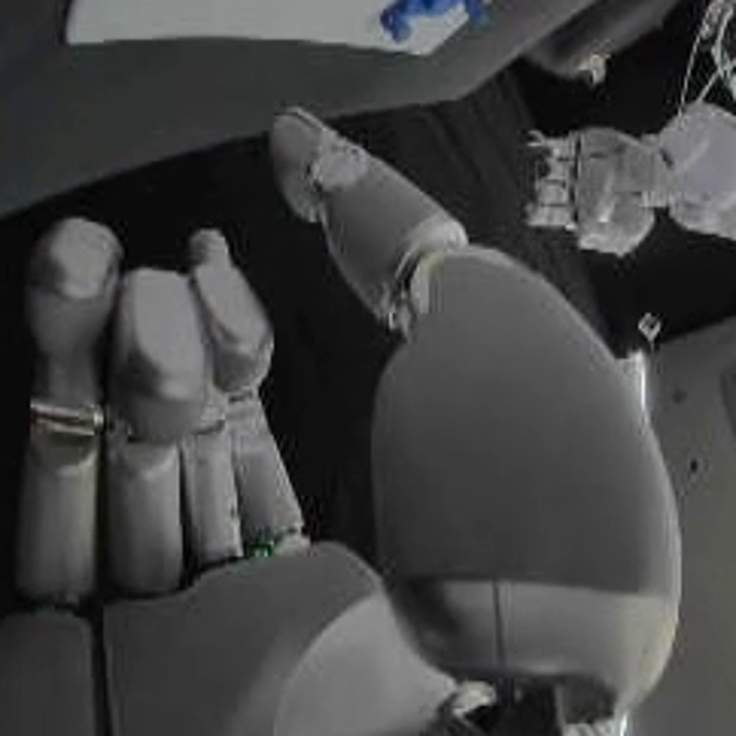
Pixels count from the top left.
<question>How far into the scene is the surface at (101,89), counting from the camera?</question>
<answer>roughly 16cm</answer>
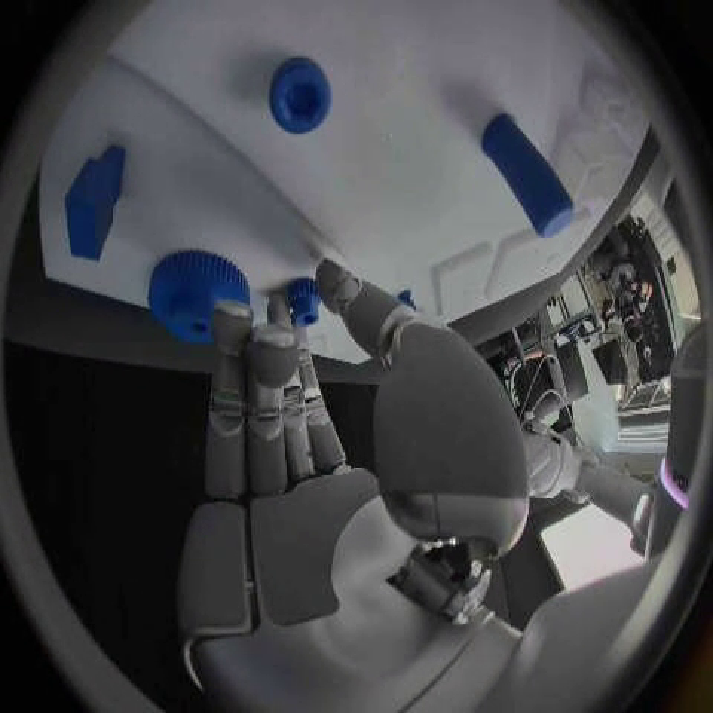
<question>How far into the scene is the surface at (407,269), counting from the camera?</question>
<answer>roughly 14cm</answer>
